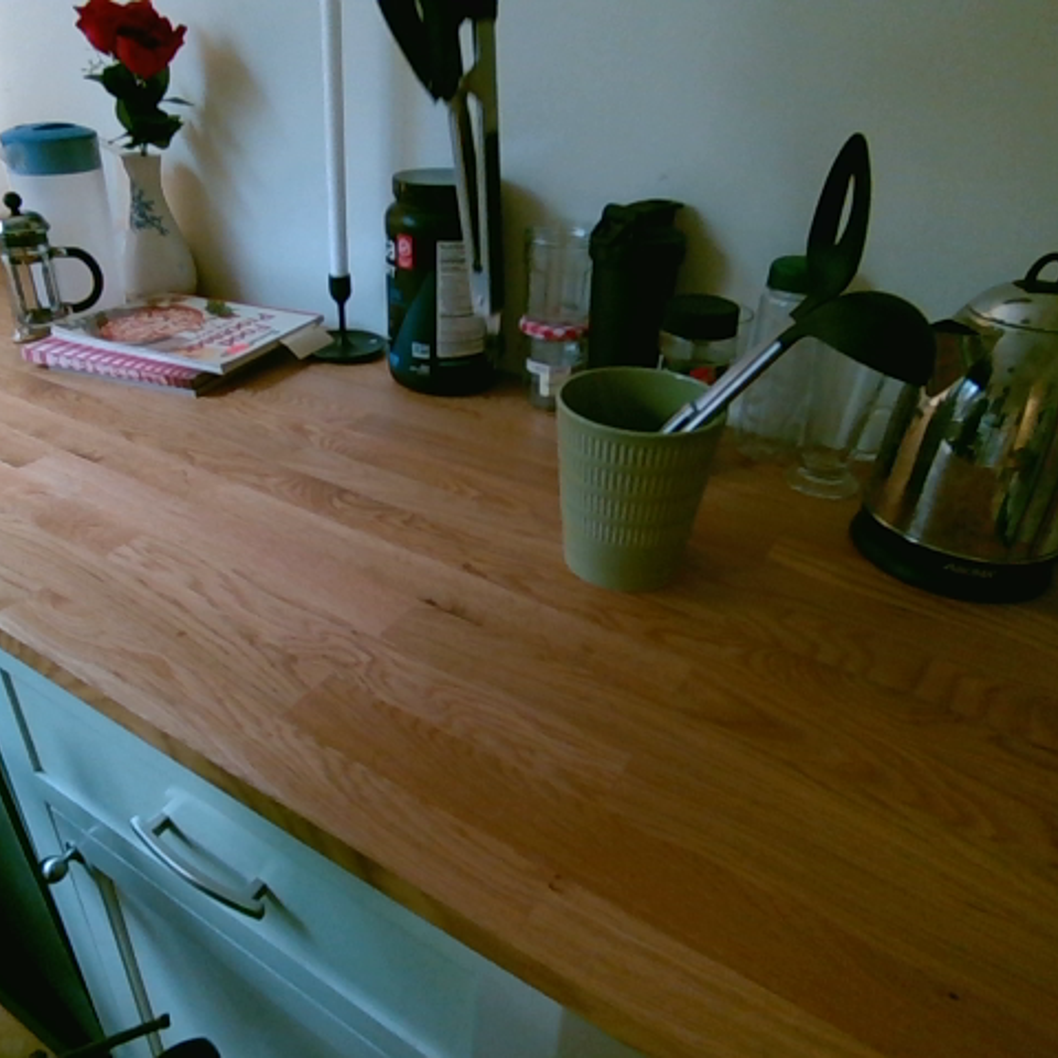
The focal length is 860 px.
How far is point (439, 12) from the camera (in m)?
0.557
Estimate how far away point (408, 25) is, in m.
0.572
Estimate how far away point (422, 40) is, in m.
0.578
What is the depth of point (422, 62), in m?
0.587
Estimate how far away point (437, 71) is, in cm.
58.7
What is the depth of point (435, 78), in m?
0.591
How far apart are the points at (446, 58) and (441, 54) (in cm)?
0.6
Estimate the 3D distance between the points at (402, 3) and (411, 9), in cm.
0.7
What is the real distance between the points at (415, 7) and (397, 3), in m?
0.013
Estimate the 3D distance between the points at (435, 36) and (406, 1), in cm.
2.7
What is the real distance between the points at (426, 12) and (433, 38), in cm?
1.6
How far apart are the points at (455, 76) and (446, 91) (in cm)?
1.3
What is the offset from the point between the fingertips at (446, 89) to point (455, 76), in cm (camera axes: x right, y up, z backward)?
0.6, 0.4, 1.0
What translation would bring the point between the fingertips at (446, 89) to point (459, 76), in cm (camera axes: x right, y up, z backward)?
0.9, 0.7, 0.5
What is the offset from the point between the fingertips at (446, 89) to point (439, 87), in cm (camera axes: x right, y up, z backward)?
-0.5, -0.4, 1.2
